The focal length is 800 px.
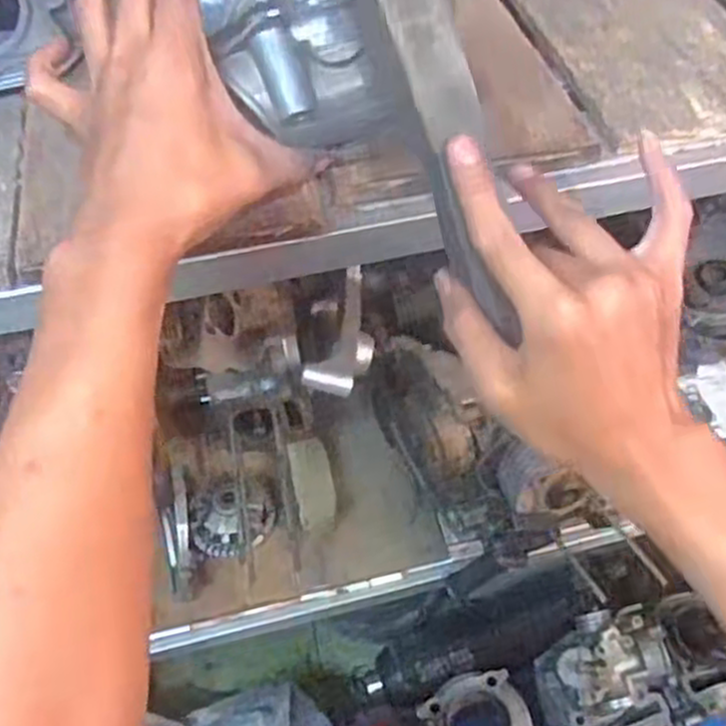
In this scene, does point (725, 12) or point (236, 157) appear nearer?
point (236, 157)

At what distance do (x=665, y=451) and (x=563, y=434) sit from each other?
0.046 m

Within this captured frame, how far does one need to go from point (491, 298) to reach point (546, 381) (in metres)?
0.045

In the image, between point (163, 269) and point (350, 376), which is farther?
point (350, 376)

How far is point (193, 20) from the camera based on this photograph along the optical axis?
36.9cm

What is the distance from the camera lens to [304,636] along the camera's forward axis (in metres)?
1.365

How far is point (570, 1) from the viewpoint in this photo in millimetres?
595

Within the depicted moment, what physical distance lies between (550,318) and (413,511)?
0.673m

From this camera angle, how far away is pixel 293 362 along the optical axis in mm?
838

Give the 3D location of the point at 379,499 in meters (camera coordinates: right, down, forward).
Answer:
(0.021, 0.164, 0.973)

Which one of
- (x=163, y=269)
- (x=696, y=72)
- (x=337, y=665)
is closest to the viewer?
(x=163, y=269)

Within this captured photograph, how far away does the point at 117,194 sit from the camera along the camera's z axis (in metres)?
0.354

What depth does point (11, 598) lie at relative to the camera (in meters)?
0.285

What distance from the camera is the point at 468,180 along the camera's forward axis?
331 millimetres

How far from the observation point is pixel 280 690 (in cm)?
115.1

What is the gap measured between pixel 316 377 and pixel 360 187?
0.370 metres

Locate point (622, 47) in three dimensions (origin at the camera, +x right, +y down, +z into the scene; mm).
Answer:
(186, -227, 550)

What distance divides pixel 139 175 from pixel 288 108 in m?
0.078

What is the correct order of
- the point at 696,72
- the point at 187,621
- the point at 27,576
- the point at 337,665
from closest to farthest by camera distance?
the point at 27,576
the point at 696,72
the point at 187,621
the point at 337,665

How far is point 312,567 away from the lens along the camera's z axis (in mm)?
952

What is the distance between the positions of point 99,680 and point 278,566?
649 millimetres

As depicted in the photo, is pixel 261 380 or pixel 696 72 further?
pixel 261 380

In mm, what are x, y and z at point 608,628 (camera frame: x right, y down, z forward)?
(232, 249, 745)
